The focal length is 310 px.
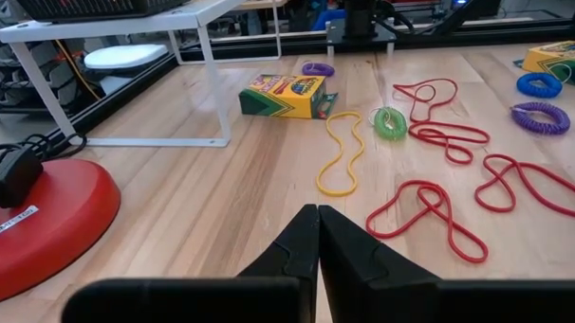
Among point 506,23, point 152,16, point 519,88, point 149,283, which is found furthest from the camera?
point 506,23

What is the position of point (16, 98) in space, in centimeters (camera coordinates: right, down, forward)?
(-221.0, -51.0, 251.7)

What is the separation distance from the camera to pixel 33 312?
20.0cm

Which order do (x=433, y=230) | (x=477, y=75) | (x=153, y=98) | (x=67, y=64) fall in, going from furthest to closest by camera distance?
(x=67, y=64) > (x=153, y=98) > (x=477, y=75) > (x=433, y=230)

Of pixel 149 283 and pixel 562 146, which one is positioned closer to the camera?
pixel 149 283

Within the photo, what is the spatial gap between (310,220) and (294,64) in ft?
1.649

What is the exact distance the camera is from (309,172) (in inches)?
11.42

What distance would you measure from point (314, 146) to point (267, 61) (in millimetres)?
322

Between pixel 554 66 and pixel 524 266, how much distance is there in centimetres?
33.8

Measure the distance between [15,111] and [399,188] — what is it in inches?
128.91

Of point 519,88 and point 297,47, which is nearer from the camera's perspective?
point 519,88

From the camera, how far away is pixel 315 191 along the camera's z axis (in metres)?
0.267

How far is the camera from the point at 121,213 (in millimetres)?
271

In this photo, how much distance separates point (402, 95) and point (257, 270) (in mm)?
392

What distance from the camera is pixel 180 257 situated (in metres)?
0.225

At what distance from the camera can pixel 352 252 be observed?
0.227ft

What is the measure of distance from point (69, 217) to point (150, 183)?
79 millimetres

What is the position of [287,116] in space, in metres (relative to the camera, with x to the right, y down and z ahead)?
(0.001, -0.056, 0.387)

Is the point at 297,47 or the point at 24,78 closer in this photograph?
the point at 297,47

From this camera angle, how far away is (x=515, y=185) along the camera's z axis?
24.5 centimetres

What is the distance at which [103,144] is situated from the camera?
1.239ft

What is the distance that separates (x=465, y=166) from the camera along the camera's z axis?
0.893 feet

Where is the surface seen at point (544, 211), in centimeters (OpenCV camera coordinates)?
(18.8, 3.7, 22.0)
